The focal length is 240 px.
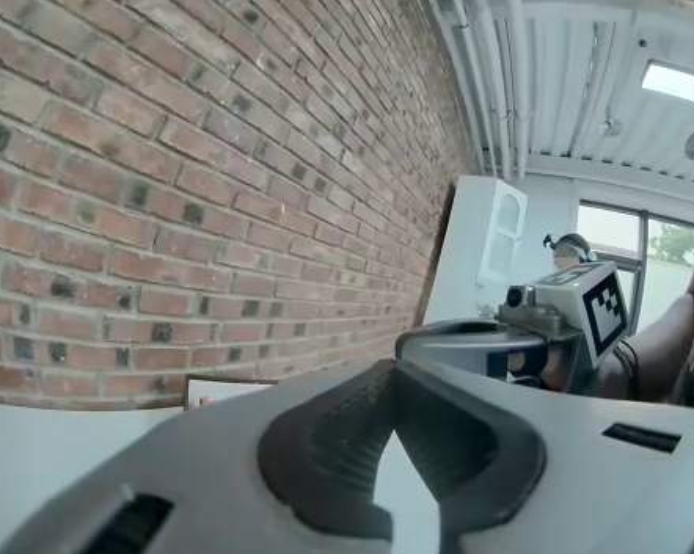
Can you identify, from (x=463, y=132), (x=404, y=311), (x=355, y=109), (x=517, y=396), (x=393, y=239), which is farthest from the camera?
(x=463, y=132)

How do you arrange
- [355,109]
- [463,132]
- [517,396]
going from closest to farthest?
[517,396] → [355,109] → [463,132]

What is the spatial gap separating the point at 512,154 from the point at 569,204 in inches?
35.45

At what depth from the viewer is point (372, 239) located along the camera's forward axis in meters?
0.90

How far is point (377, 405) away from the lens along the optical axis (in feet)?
0.29

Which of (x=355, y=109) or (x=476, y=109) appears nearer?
(x=355, y=109)

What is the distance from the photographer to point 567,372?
0.404ft

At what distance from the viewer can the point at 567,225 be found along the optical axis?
1808mm

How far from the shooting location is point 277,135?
48.5 centimetres

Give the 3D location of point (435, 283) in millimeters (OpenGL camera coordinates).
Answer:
(547, -48, -1408)

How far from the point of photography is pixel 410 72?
30.27 inches

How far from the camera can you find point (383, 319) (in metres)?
1.15

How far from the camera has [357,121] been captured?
0.65 meters

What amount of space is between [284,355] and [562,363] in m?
0.68

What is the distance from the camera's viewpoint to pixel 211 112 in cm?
36.6

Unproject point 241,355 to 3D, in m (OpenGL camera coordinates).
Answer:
(-0.268, -0.199, -0.586)

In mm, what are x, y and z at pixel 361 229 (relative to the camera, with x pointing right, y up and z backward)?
(51, 167, -827)

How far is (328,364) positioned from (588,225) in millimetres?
3086

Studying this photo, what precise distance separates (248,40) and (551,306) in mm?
667

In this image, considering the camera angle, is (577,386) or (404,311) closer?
(577,386)

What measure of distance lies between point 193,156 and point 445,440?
52.1 centimetres

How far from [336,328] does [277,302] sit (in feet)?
0.99

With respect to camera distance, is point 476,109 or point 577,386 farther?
point 476,109
